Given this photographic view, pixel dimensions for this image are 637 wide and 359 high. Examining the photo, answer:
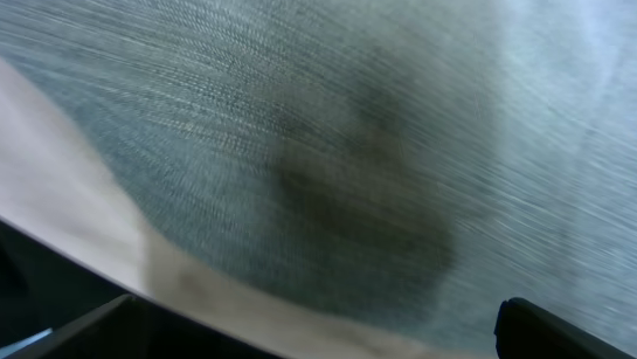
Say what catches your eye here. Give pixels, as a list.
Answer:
- denim (359, 111)

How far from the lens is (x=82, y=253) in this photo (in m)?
0.125

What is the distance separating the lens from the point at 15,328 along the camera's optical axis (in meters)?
0.156

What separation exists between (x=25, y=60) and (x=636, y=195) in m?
0.205

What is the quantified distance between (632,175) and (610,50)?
43 millimetres

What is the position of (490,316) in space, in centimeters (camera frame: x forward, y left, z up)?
(13.1, -6.0, -4.8)

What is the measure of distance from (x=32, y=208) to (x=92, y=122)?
0.117 ft

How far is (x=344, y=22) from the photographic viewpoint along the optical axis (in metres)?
0.119

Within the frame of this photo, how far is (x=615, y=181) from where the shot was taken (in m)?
0.127

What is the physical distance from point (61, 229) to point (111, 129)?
3.7 cm

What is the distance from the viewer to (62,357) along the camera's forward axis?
0.066m

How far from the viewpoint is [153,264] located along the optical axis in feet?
0.403

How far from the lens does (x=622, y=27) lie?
0.122 m

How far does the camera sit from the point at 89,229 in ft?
0.404

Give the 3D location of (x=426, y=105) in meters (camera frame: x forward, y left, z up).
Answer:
(0.123, -0.035, 0.024)
